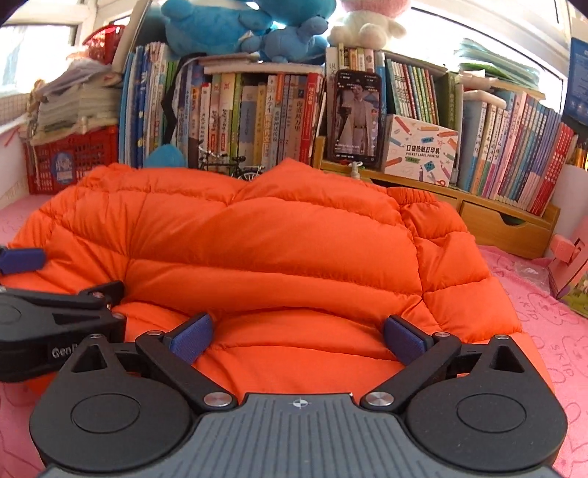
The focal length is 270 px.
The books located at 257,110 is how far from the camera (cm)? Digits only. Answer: 41.7
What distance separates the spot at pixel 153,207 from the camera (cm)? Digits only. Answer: 17.8
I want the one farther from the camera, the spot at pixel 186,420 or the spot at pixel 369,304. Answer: spot at pixel 369,304
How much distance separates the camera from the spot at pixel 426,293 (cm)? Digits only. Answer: 17.0
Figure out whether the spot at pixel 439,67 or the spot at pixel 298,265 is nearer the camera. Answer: spot at pixel 298,265
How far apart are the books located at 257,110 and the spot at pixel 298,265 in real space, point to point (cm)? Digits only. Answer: 37.0
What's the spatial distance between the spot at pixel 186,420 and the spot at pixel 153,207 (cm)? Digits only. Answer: 16.9
